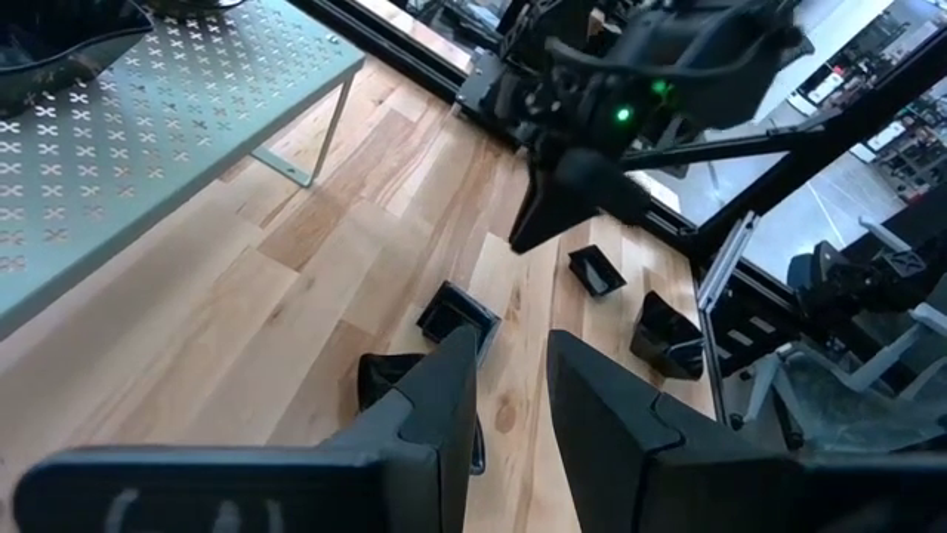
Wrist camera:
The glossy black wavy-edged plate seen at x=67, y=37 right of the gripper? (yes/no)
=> No
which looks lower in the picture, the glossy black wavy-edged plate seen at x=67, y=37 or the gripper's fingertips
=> The gripper's fingertips
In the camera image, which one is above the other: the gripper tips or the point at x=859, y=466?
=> The gripper tips
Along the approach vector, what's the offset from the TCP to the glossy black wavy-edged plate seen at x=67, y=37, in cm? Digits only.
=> 13.3
